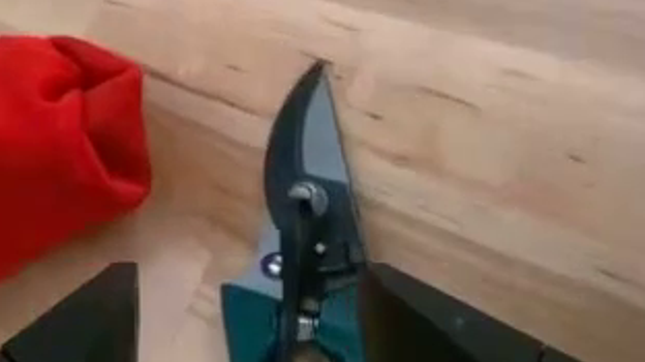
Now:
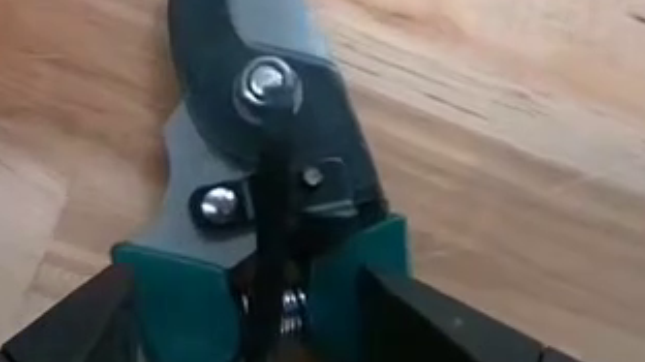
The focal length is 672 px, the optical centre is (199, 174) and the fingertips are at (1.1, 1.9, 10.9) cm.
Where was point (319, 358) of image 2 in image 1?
[331, 361]
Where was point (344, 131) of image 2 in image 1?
[348, 223]
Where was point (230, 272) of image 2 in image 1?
[279, 301]
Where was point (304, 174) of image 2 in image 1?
[315, 246]
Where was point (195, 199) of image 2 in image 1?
[265, 260]
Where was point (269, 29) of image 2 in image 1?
[319, 167]
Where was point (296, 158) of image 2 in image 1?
[319, 238]
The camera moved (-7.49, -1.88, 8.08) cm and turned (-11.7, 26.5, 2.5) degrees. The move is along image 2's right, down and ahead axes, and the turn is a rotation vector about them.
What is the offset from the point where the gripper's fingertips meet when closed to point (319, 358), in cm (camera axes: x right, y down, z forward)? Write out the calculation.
Same point in image 1: (331, 361)
Lens distortion: small
Corrected for the turn = (331, 361) rotated by (11.7, -26.5, -2.5) degrees = (19, 220)
Parallax in x = 19 - 319 = -300 px
Pixels from centre = 19 - 199 = -180 px
Depth = (focal length * move right - pixels from centre * move ahead) / parallax = (672 * (-7.49) - (-180) * 8.08) / (-300) = (-5033.28 - (-1454.4)) / (-300) = -3578.88 / (-300) = 11.9 cm
Right of the camera = (x - centre x) * depth / focal length = (319 - 199) * 11.9 / 672 = 2.1 cm
Down from the camera = (y - centre y) * depth / focal length = (358 - 174) * 11.9 / 672 = 3.3 cm
Offset = (right, down, depth) - fingertips = (2.1, 3.3, 11.9) - (1.1, 1.9, 10.9) = (1.0, 1.4, 1.0) cm
Between the fingers? maybe
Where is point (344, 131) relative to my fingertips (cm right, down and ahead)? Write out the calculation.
Same point in image 1: (348, 223)
Lens distortion: small
Corrected for the turn = (348, 223) rotated by (11.7, -26.5, -2.5) degrees = (29, 83)
Parallax in x = 29 - 344 = -315 px
Pixels from centre = 29 - 199 = -170 px
Depth = (focal length * move right - pixels from centre * move ahead) / parallax = (672 * (-7.49) - (-170) * 8.08) / (-315) = (-5033.28 - (-1373.6)) / (-315) = -3659.68 / (-315) = 11.6 cm
Right of the camera = (x - centre x) * depth / focal length = (344 - 199) * 11.6 / 672 = 2.5 cm
Down from the camera = (y - centre y) * depth / focal length = (131 - 174) * 11.6 / 672 = -0.7 cm
Offset = (right, down, depth) - fingertips = (2.5, -0.7, 11.6) - (1.1, 1.9, 10.9) = (1.4, -2.6, 0.7) cm
Between the fingers? no
